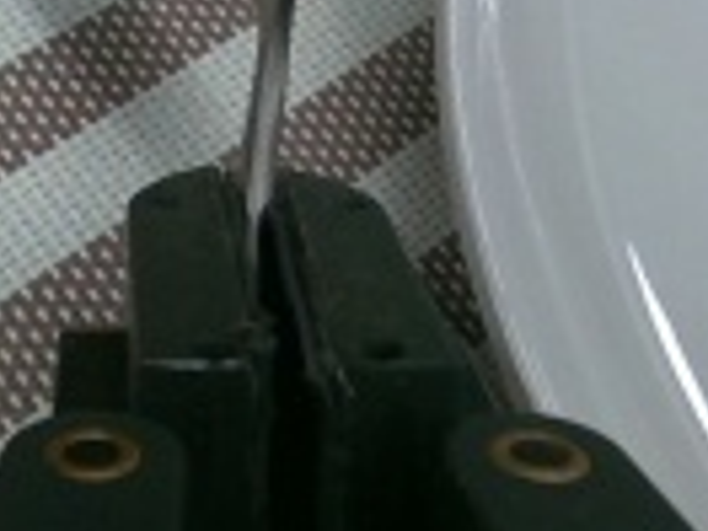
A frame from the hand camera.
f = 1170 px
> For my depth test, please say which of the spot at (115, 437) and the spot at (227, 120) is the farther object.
The spot at (227, 120).
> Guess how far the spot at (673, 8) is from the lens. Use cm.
15.4 cm.
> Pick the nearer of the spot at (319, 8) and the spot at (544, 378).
The spot at (544, 378).
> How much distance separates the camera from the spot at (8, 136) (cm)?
12.4 cm.
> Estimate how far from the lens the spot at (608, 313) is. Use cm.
12.8 cm.
